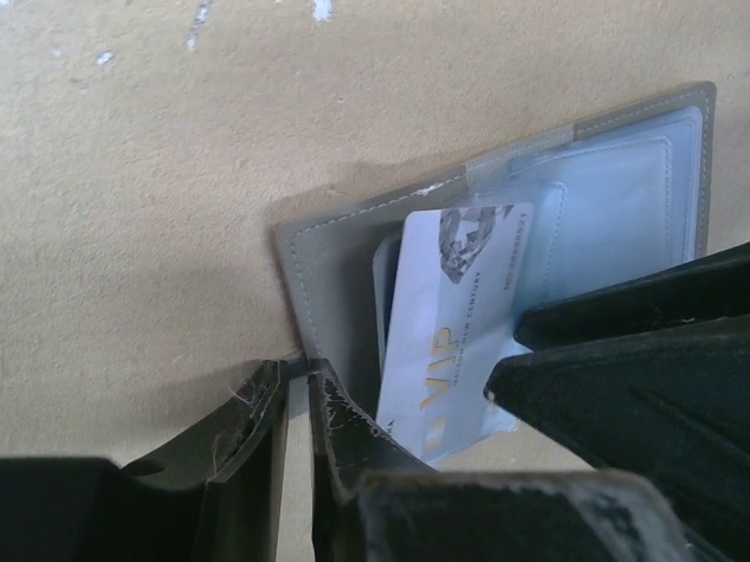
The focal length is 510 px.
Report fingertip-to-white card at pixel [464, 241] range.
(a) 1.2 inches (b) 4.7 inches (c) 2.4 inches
c
